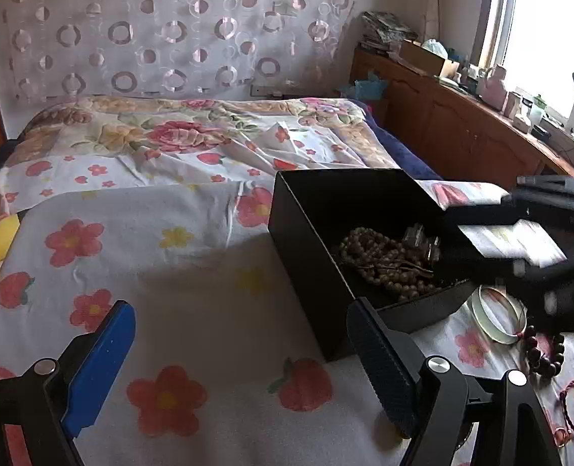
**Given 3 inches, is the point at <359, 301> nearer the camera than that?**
Nope

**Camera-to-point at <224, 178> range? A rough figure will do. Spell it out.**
Twenty-nine inches

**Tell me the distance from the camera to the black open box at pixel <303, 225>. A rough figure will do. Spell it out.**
Eight inches

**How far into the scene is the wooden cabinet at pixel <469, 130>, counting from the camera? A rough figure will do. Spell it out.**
Fifty-two inches

